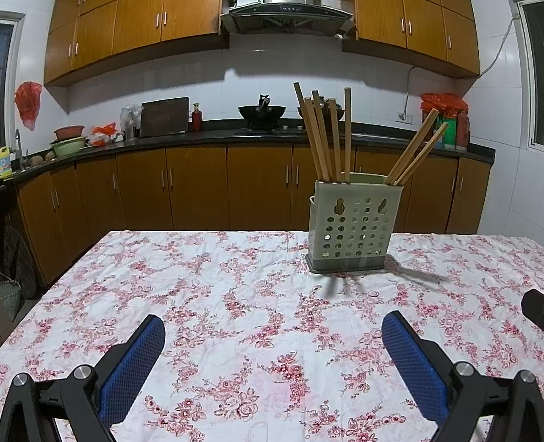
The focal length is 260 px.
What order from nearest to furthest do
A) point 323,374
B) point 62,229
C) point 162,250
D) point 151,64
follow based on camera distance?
point 323,374 < point 162,250 < point 62,229 < point 151,64

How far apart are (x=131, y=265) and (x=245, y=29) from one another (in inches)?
76.17

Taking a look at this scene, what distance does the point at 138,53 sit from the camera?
148.0 centimetres

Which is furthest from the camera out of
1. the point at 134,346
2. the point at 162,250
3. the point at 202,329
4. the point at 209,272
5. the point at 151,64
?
the point at 151,64

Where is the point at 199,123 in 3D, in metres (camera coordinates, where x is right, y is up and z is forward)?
(-0.560, 0.760, 1.882)

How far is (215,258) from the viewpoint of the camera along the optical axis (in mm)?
432

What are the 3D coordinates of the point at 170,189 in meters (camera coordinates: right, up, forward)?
(-0.637, 0.202, 1.549)

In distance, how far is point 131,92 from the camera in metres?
1.813

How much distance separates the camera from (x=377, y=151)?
4.825 feet

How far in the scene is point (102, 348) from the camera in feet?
0.747

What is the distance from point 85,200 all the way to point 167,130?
32.91 inches

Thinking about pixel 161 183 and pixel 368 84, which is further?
pixel 368 84

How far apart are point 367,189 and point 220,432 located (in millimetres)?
336

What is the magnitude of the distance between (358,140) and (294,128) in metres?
0.413

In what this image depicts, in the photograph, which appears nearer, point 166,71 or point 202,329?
point 202,329

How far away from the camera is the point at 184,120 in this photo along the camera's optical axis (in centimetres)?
187.1

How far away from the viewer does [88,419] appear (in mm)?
41

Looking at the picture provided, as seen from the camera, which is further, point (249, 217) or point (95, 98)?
point (95, 98)

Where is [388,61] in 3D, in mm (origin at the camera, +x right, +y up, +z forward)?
(963, 1360, 1735)

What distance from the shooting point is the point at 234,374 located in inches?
8.71

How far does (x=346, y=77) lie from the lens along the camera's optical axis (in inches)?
71.14

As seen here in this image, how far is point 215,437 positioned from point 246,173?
1.444 meters

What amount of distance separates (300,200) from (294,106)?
0.824 m
